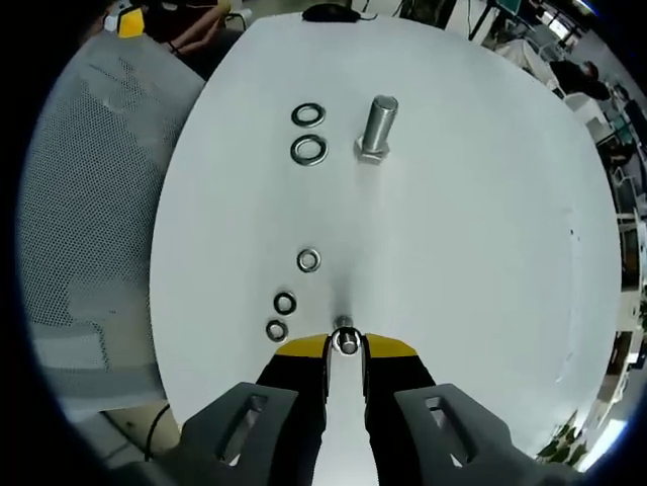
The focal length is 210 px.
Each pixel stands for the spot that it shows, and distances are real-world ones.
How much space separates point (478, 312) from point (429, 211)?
4.43 inches

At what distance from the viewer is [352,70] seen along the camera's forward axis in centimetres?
21.5

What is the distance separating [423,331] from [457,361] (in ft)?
0.187

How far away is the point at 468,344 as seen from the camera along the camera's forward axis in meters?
0.164

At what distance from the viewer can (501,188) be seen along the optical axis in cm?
19.4

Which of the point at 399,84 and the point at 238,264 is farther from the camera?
the point at 399,84

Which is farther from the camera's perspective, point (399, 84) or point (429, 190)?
point (399, 84)

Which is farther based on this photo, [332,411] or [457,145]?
[457,145]

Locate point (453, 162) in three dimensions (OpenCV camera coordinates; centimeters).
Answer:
(12.3, -8.4, 19.5)

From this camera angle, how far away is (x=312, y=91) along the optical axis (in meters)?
0.205

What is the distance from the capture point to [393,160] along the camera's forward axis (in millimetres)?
191

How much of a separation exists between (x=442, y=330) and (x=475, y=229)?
104mm

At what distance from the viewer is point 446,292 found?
0.564ft

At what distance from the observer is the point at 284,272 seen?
0.560 ft

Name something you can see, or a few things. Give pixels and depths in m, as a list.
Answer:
- white table (475, 233): 0.182 m
- threaded stud (377, 129): 0.149 m

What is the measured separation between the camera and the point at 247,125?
0.641ft

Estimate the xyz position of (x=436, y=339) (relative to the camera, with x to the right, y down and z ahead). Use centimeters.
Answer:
(8.8, 8.9, 16.4)

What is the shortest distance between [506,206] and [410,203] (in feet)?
0.430
